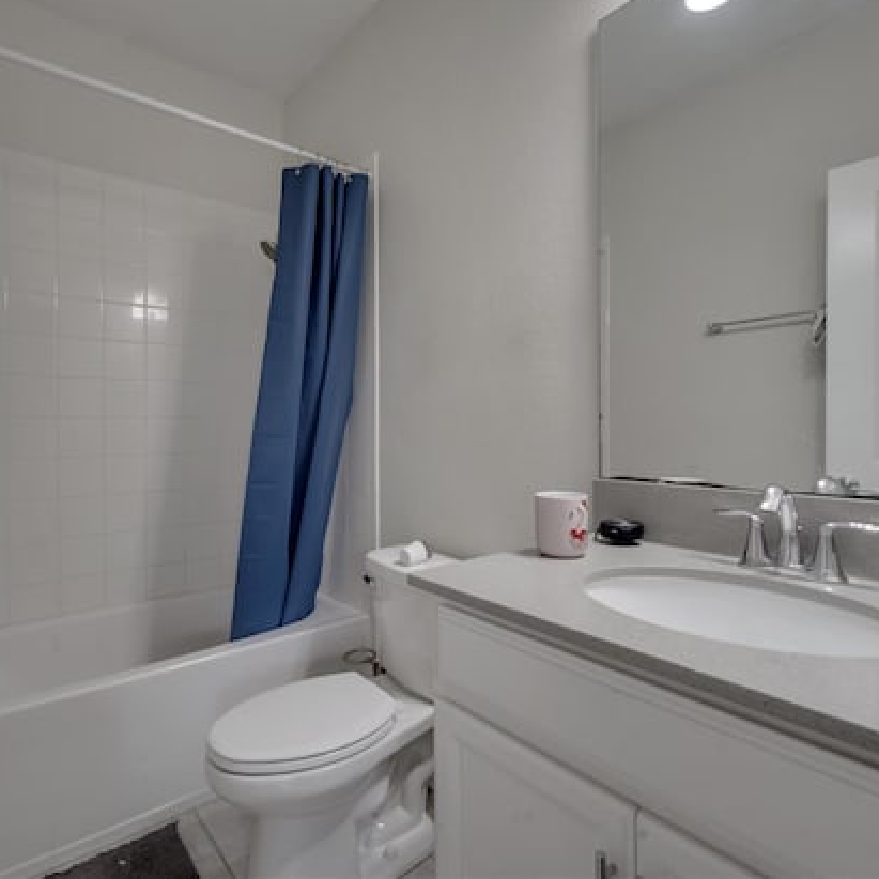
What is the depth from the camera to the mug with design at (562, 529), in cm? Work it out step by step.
Edges: (562, 491), (562, 558)
True span across the line of sight ≈ 12.6 cm
Span in the image = 558 - 491 = 67 px
Focal length ≈ 540 px
Depth = focal length × true span / span in the image = 540 × 12.6 / 67 = 101.6 cm
